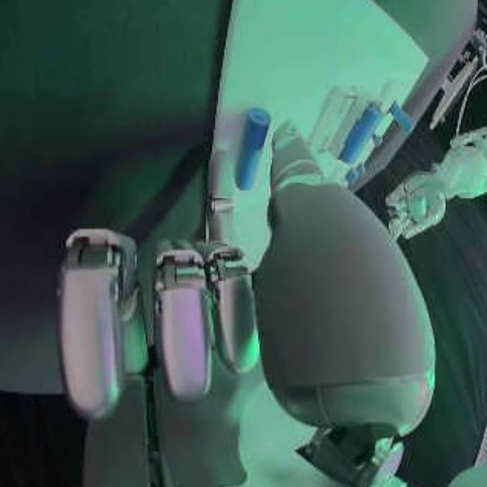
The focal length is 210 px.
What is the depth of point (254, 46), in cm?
9.4
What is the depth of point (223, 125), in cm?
12.0
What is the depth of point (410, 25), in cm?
15.6
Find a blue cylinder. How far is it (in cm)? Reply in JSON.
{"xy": [257, 120], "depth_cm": 11.7}
